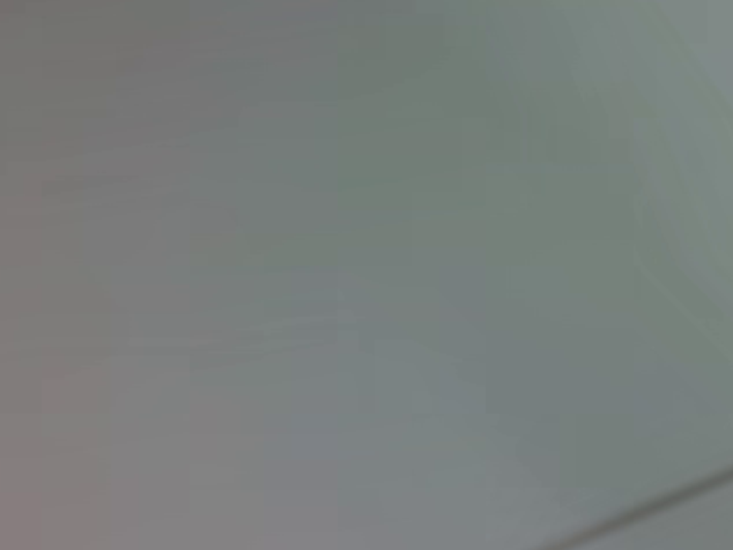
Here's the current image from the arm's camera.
Estimate how far from the lens point column 461, row 21 is. 647 millimetres
Estimate how far from the lens point column 537, row 396 is. 439 millimetres
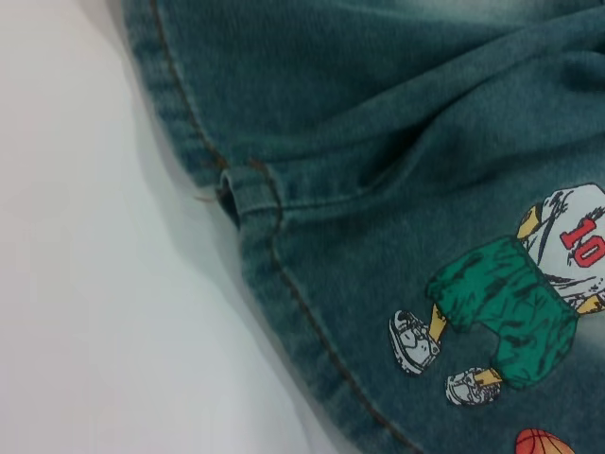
Estimate how far from the lens point column 17, row 376 is. 194 millimetres
Estimate how far from the lens point column 346, row 169 is. 247 millimetres
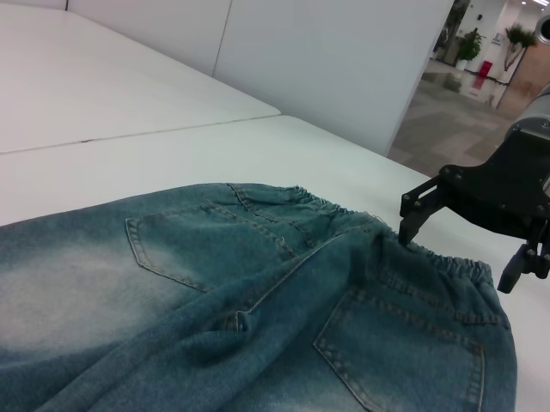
Estimate how far from the lens point column 473, row 174 is. 462 millimetres
Estimate how far from the lens point column 210, row 96 is. 919 millimetres
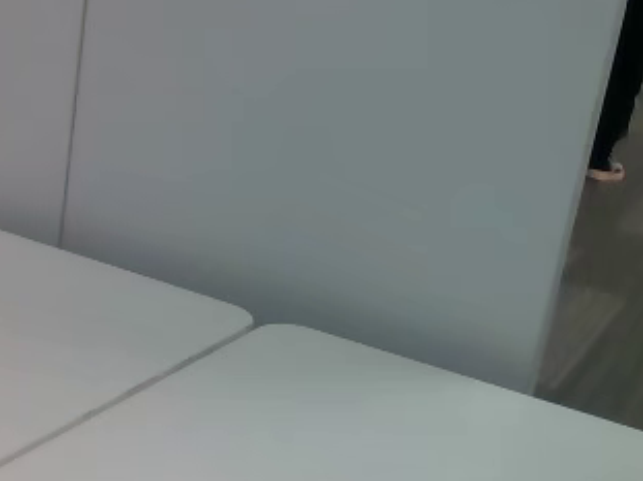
Estimate how far from the lens point column 550, row 124 is. 857 millimetres
Estimate how far from the lens point column 54, row 449 is. 671 millimetres
